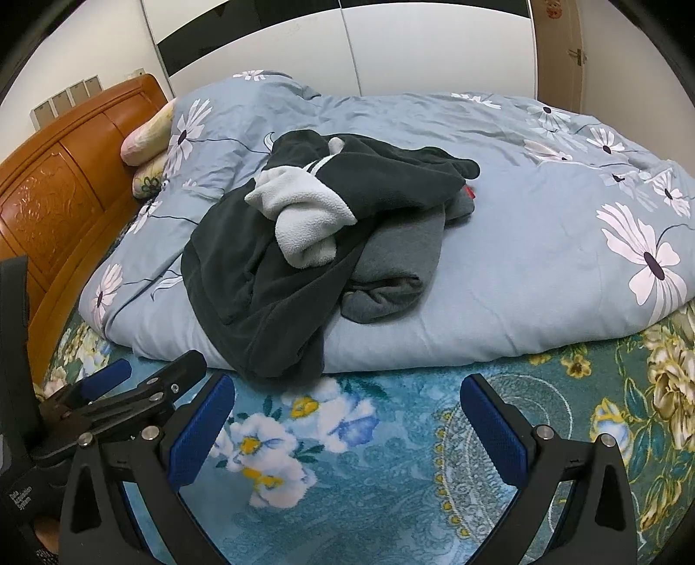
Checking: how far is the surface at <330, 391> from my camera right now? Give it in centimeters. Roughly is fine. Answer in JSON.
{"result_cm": 25}
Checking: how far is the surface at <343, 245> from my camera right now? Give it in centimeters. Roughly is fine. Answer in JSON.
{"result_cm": 24}
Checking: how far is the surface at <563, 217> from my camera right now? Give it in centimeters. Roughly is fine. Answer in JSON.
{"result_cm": 27}
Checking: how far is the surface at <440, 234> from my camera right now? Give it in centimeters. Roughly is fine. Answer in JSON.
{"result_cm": 24}
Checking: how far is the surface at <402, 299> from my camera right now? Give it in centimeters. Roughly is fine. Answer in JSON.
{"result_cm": 23}
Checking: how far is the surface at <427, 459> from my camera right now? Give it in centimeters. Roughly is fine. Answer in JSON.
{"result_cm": 19}
